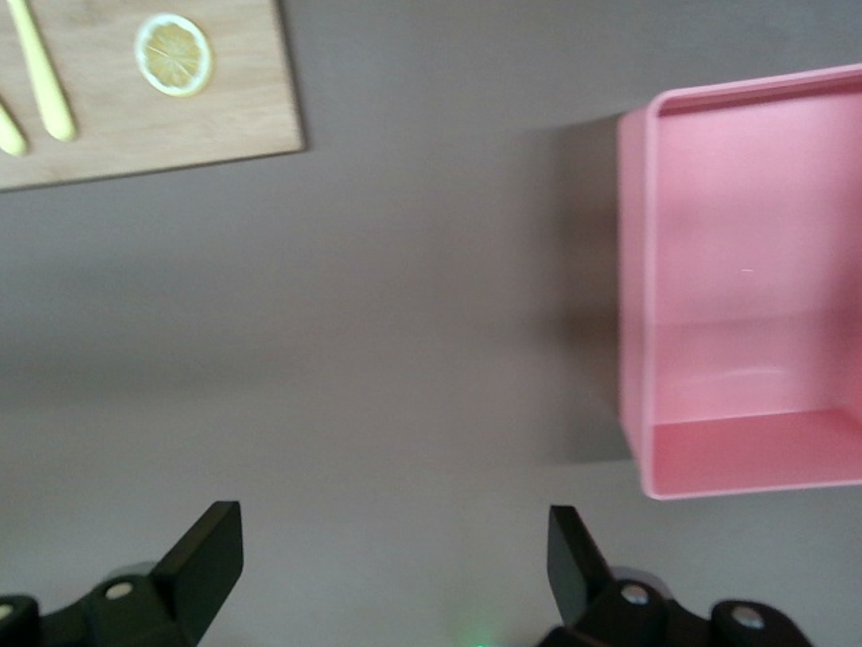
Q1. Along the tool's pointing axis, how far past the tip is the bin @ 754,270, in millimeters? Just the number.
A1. 315

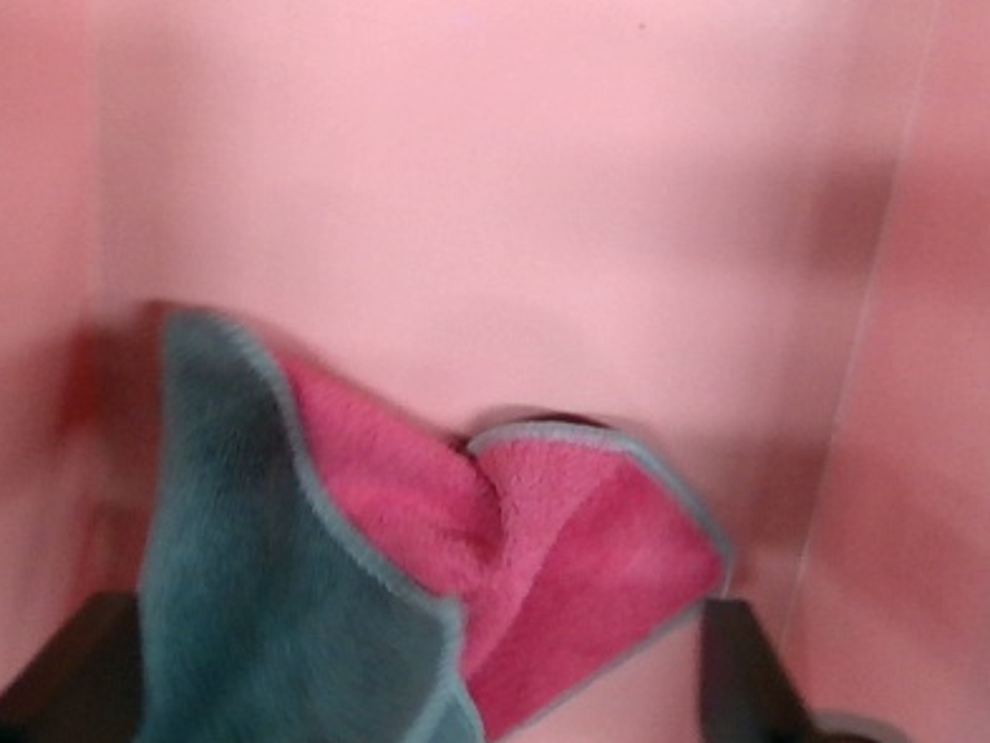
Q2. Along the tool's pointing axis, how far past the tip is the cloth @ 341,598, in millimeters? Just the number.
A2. 91

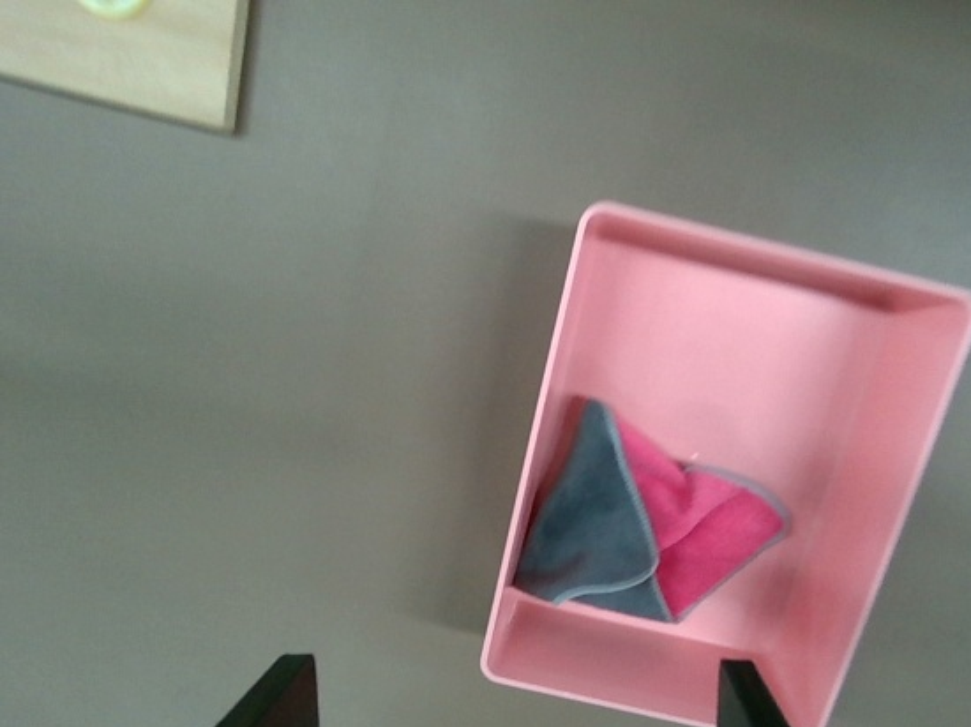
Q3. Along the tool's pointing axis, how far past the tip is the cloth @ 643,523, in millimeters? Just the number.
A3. 351

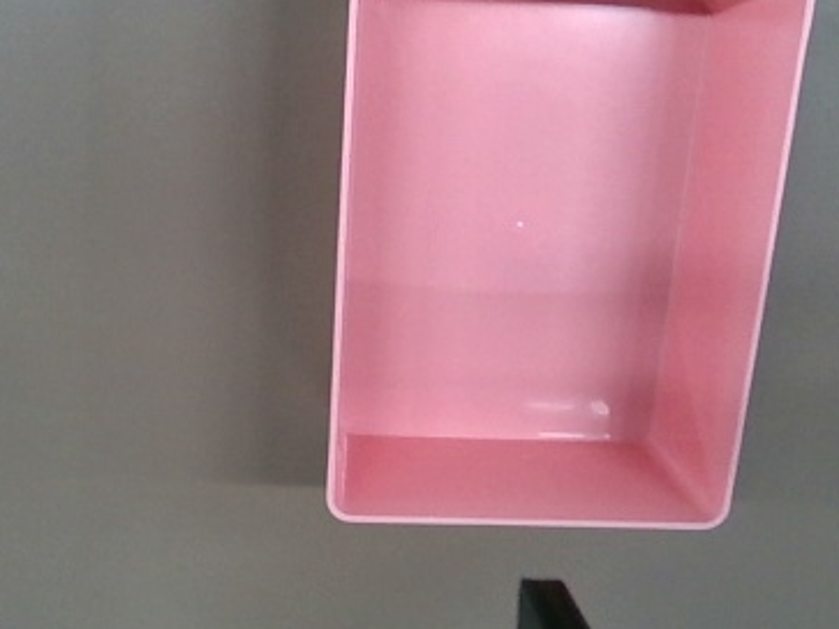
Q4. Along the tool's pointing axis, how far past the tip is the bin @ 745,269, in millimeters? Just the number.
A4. 351

